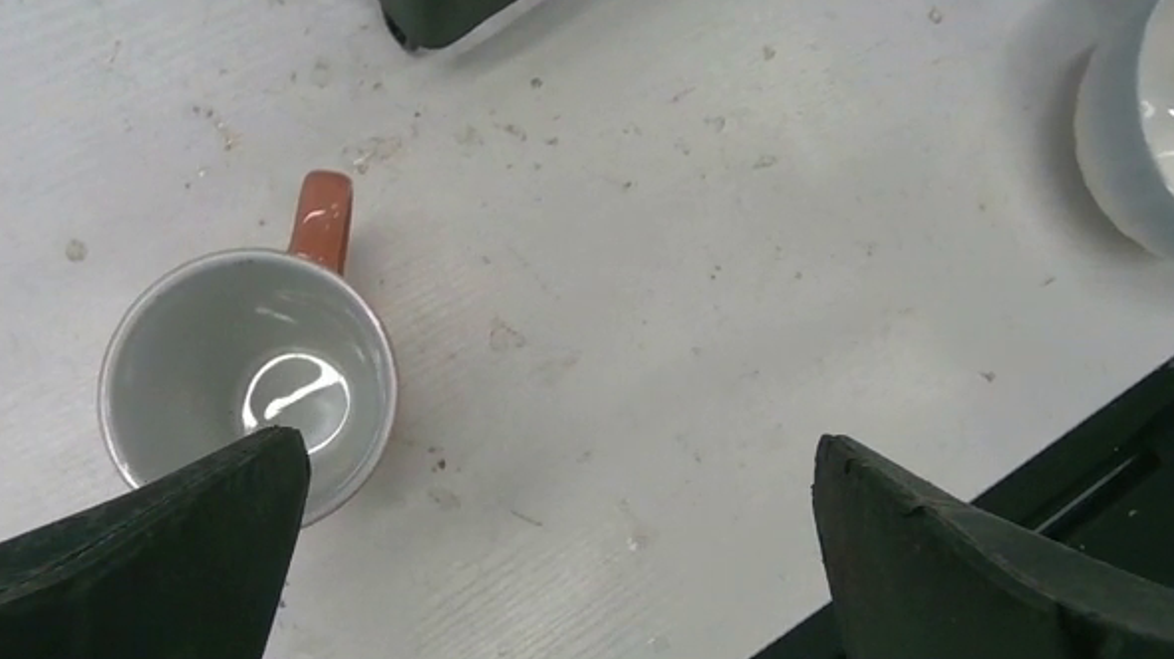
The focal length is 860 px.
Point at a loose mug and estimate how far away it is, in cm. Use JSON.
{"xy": [247, 380], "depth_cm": 23.0}
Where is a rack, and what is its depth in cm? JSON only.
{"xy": [434, 2], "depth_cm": 25.7}
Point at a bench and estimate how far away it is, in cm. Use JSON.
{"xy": [706, 261], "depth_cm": 32.4}
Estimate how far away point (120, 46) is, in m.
0.287
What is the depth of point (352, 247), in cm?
29.7
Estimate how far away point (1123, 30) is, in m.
0.310
